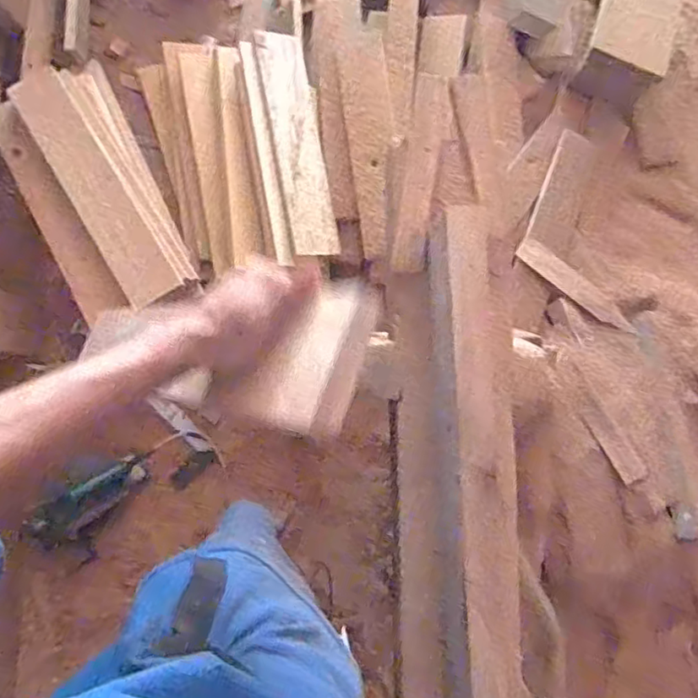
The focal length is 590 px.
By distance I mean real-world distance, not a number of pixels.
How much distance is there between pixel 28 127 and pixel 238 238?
0.471m

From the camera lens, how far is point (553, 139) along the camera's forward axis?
1.616m

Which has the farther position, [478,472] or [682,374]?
[682,374]

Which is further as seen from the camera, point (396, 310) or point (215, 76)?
point (215, 76)

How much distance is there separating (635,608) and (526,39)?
1508 mm

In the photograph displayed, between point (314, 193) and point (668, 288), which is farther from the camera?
point (668, 288)

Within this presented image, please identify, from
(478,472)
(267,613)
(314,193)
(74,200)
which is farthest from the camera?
(314,193)

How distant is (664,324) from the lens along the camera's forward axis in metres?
1.471

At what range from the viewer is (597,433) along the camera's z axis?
4.467 ft

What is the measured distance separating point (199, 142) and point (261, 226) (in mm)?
278

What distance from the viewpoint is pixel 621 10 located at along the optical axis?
1489 millimetres

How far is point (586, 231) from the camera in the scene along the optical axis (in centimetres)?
152.0

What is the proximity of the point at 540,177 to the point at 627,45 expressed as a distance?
1.281 feet

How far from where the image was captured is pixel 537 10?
1.529 metres

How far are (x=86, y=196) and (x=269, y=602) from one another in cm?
97.3

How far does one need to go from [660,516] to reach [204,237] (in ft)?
4.132

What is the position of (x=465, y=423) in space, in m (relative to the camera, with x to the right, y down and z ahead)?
(0.118, 0.076, 0.598)

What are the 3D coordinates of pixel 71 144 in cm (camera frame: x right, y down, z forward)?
(-55.8, -41.1, 122.1)

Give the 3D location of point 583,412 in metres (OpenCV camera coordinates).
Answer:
(0.551, 0.150, 1.377)

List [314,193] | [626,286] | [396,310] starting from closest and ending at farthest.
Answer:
[396,310], [314,193], [626,286]

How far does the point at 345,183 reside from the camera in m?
1.384

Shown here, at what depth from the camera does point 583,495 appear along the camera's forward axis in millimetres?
1376

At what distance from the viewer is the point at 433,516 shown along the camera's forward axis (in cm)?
66.9
